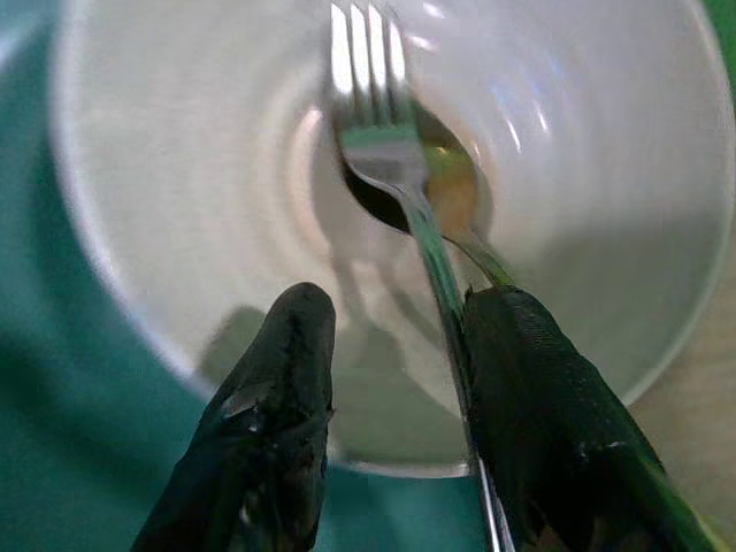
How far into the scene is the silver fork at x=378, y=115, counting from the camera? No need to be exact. I'd say 15 cm.
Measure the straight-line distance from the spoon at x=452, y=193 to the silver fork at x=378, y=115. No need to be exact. That's roughly 3 cm.
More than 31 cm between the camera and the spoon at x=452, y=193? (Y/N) N
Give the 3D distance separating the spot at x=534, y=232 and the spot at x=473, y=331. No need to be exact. Approximately 7 cm.
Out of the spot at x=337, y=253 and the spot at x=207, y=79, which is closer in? It's the spot at x=207, y=79.
